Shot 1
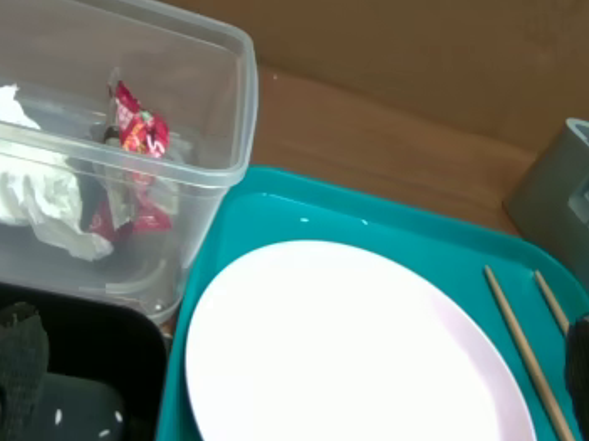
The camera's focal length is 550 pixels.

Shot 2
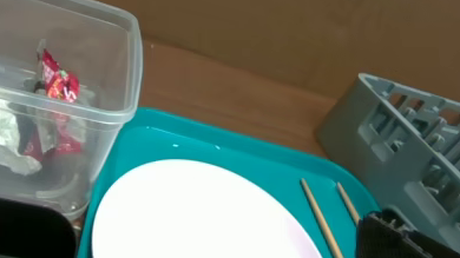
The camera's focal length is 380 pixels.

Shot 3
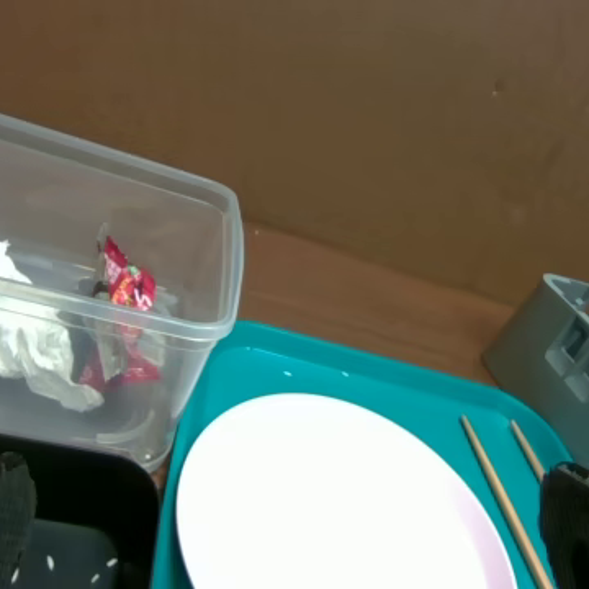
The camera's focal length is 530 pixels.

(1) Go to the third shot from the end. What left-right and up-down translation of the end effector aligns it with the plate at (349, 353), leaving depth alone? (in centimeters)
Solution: 2.3 centimeters right / 16.7 centimeters down.
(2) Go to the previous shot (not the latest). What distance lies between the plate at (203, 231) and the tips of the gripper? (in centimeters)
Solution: 22.9 centimeters.
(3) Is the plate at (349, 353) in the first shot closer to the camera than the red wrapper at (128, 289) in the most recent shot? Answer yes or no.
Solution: Yes.
